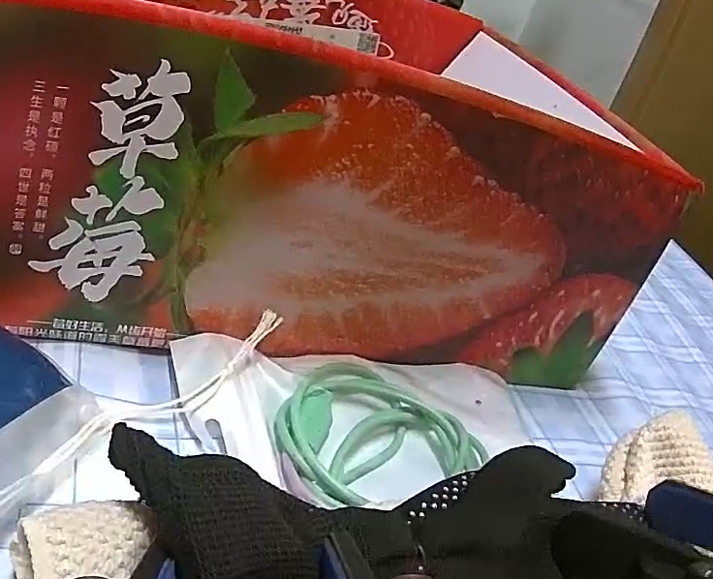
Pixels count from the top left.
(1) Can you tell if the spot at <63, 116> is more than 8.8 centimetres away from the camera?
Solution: yes
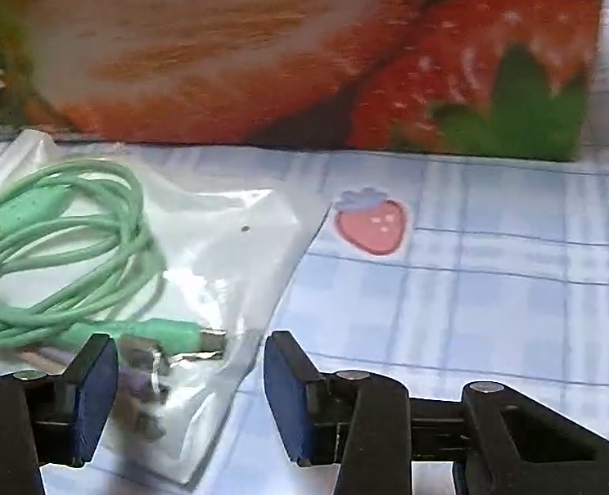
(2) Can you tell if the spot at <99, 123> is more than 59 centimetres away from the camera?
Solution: no
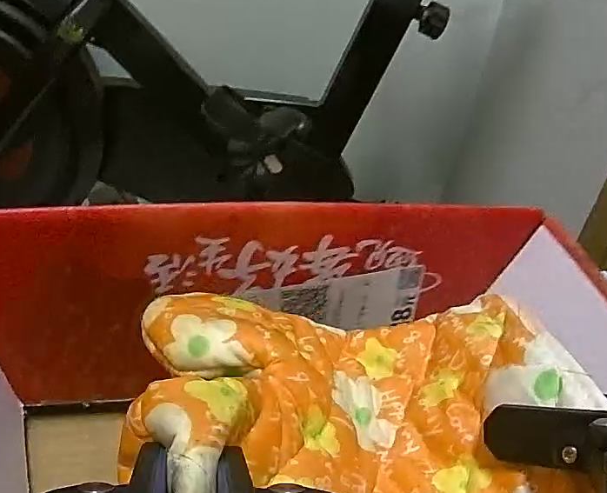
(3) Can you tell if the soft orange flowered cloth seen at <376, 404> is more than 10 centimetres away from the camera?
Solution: yes
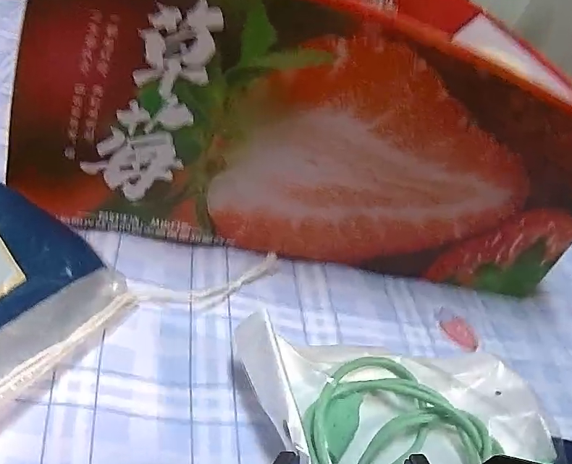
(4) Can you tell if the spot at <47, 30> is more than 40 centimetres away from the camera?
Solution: no
